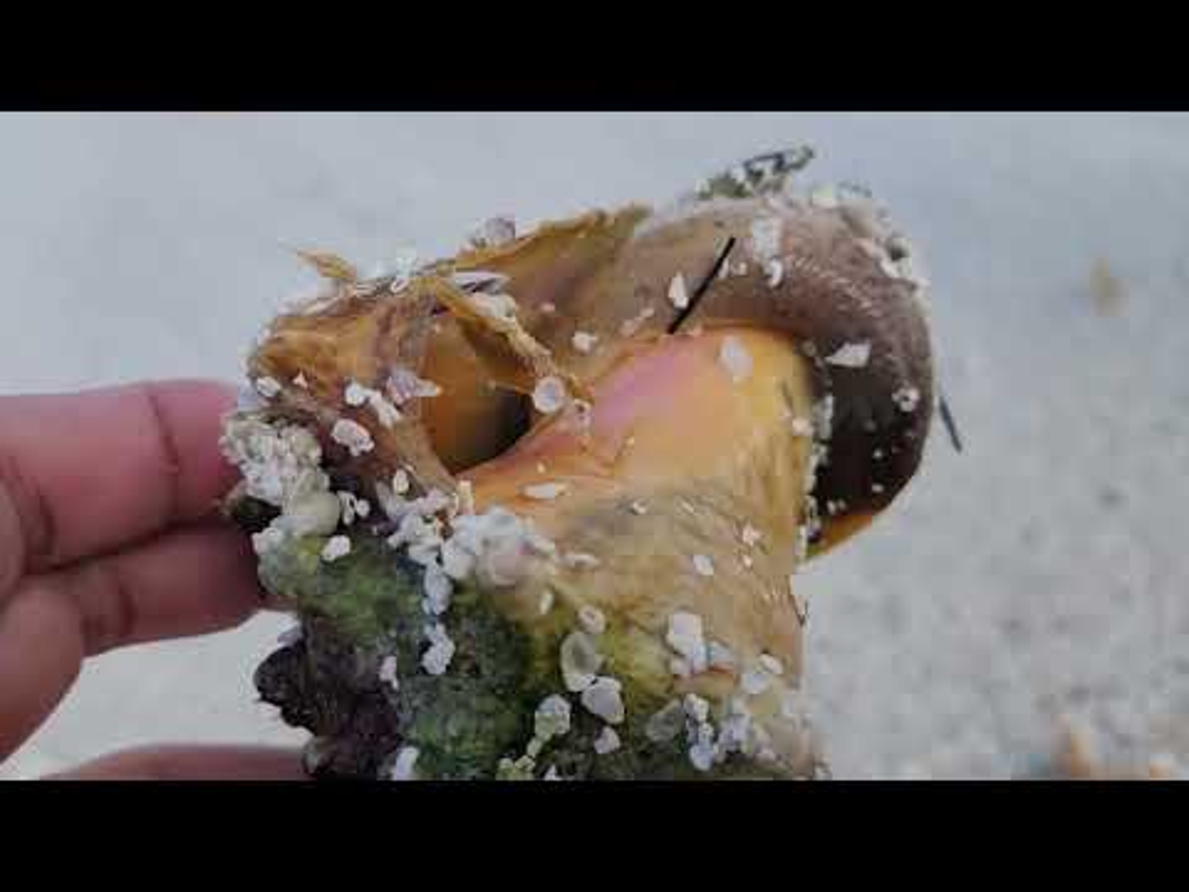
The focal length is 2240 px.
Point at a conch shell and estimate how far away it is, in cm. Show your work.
Location: (615, 457)
Opposite edges: (258, 680), (922, 283)
Size in pixels = sqrt((922 - 258)^2 + (680 - 283)^2) = 774 px
True size: about 8.2 cm
Depth = focal length * true size / size in pixels = 2240 * 8.2 / 774 = 23.7 cm
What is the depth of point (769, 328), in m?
0.26
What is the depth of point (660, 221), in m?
0.27
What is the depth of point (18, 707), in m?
0.27
